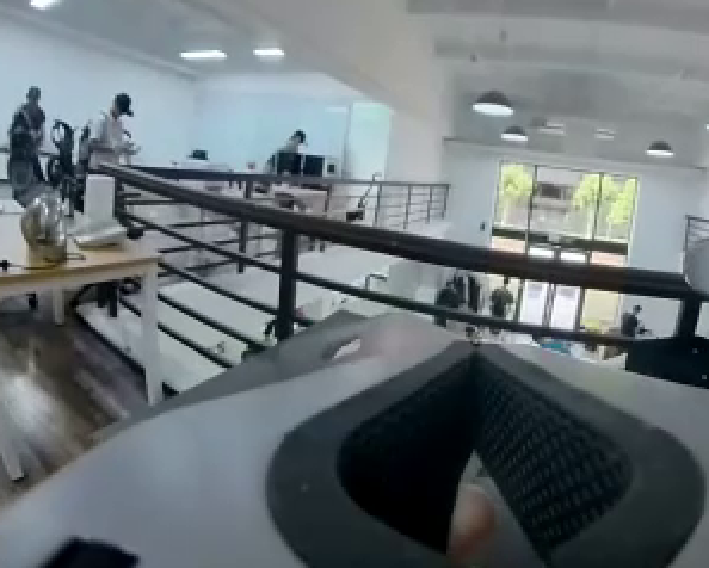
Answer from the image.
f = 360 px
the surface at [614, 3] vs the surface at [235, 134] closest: surface at [614, 3]
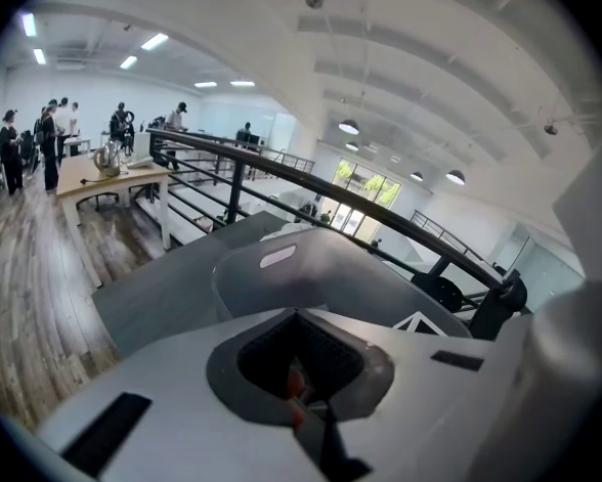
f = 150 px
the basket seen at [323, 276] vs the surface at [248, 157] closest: basket seen at [323, 276]
